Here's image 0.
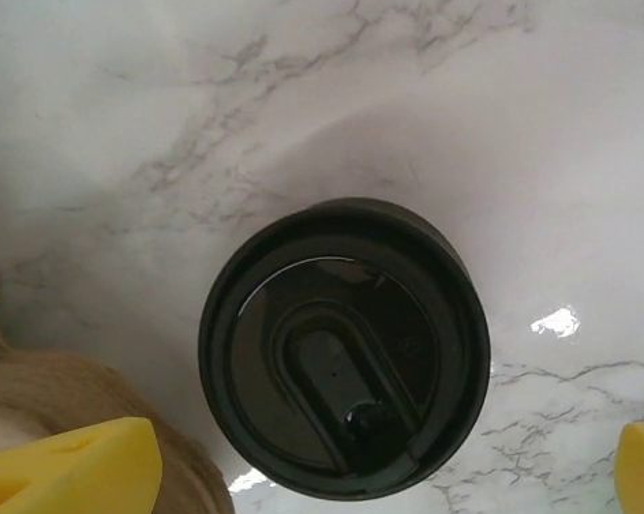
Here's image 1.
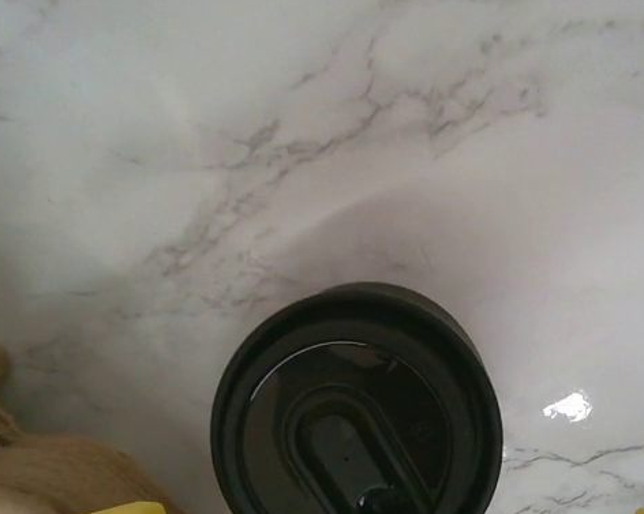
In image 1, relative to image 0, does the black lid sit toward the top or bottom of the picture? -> Bottom.
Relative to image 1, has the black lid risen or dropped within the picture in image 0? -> Risen.
